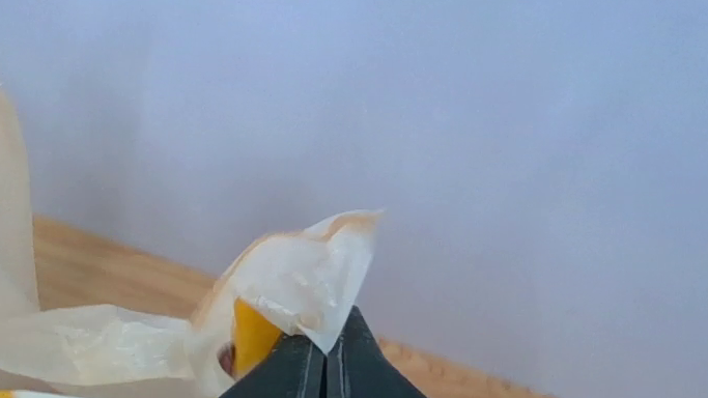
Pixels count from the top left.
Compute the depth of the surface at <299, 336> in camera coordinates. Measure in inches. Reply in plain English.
The depth of the surface at <299, 336> is 4.6 in.
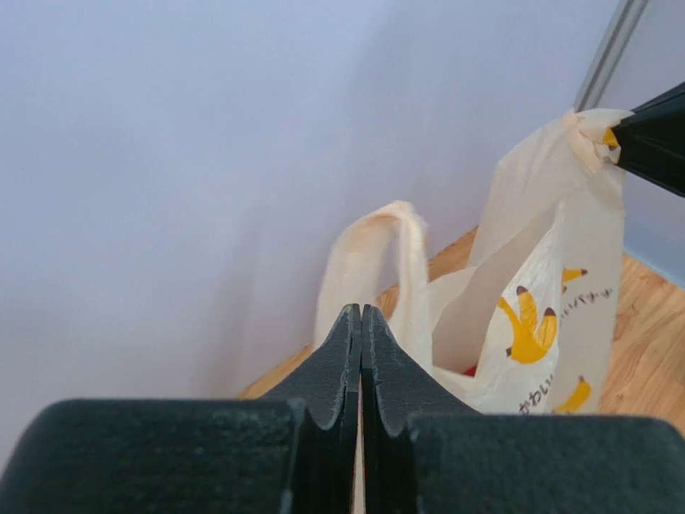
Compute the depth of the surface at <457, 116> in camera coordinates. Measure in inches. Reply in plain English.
The depth of the surface at <457, 116> is 21.6 in.
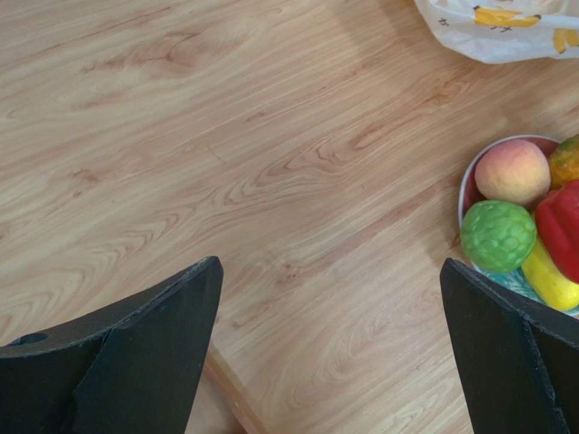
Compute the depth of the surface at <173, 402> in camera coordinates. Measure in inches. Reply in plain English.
The depth of the surface at <173, 402> is 4.3 in.
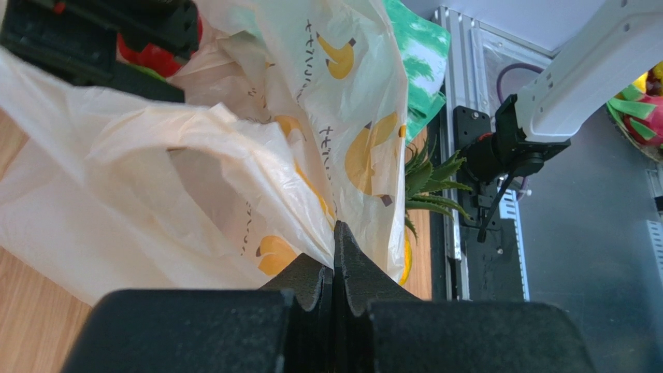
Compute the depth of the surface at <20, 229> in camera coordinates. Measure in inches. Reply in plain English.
The depth of the surface at <20, 229> is 11.2 in.
